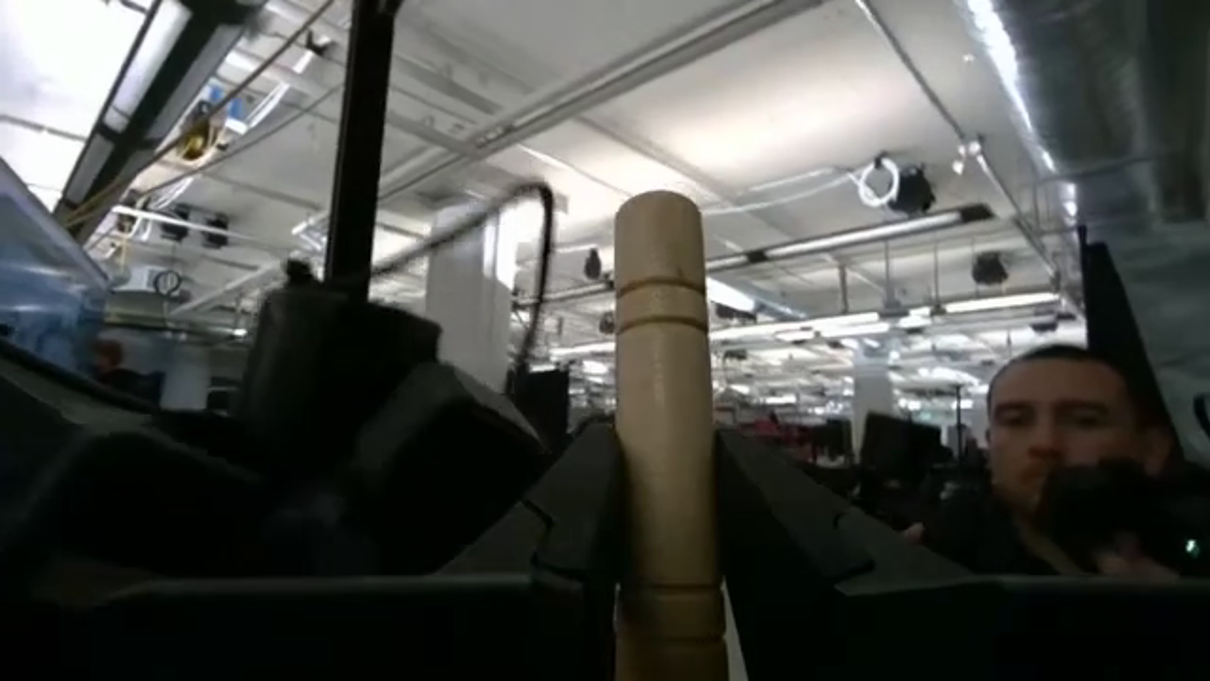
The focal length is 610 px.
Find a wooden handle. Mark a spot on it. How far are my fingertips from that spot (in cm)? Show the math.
Where the fingertips would meet: at (667, 453), depth ≈ 11.0 cm
Wooden handle: at (670, 613), depth ≈ 8.6 cm
Forward = object depth − fingertip depth = 8.6 − 11.0 = -2.4 cm
Right of the fingertips ≈ -0.2 cm
Down from the fingertips ≈ 1.8 cm
Total distance = √(forward² + right² + down²) = √((-2.4)² + (-0.2)² + 1.8²) = 3.0 cm
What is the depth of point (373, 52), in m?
0.647
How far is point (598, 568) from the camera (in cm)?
6.5
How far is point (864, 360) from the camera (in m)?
4.894
